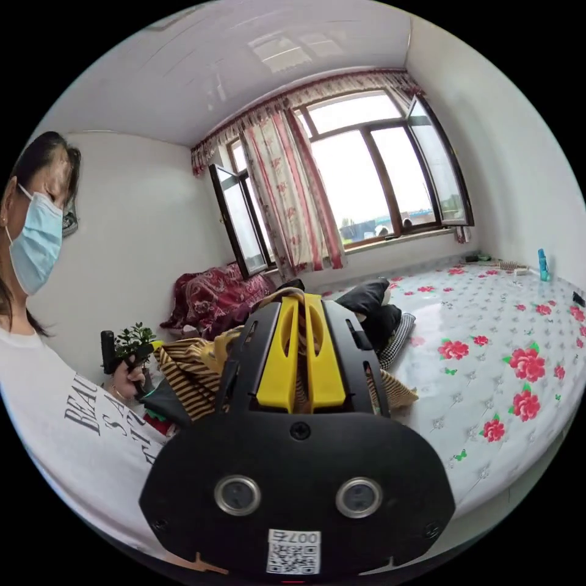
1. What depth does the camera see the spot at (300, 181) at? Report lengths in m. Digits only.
1.34
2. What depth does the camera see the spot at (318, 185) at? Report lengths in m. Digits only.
1.33
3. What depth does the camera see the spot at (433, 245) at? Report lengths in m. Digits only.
1.25
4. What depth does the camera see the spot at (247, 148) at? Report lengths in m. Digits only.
1.31
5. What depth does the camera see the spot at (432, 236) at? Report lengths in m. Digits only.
1.23
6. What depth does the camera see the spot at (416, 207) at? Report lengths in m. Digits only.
1.29
